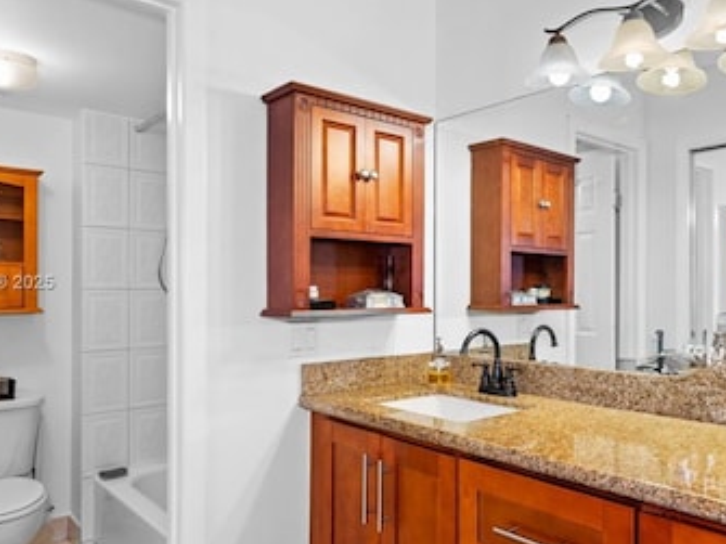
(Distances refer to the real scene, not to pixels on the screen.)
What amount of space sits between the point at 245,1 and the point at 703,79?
145cm

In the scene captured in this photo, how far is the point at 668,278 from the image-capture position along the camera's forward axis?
1.82 metres

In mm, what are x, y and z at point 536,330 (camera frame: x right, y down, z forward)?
(647, 217, 2266)

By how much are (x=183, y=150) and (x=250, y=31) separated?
0.47 m

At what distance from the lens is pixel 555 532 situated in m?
1.33

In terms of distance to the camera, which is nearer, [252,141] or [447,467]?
[447,467]

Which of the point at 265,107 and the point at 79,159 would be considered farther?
the point at 79,159

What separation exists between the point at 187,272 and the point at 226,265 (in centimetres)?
13

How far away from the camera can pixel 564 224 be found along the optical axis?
215 cm

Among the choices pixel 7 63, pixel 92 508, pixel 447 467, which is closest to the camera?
pixel 447 467

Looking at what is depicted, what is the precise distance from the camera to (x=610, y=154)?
6.48 feet

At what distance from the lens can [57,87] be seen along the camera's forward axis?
3514 mm

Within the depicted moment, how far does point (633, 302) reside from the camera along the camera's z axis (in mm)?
1912

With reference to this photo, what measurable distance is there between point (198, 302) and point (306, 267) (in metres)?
0.33

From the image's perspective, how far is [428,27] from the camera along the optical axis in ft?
8.59

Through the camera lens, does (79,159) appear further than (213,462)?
Yes

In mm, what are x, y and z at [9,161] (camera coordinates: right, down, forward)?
(-1856, -592, 3823)

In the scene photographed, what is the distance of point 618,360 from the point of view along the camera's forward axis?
1930 millimetres

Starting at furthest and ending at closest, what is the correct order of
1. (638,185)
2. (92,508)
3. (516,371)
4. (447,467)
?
(92,508)
(516,371)
(638,185)
(447,467)

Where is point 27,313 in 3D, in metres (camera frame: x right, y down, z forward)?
(-1.74, 0.22, 3.74)

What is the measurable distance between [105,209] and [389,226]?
220 centimetres

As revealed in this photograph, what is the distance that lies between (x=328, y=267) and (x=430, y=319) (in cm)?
49

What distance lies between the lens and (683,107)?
68.6 inches
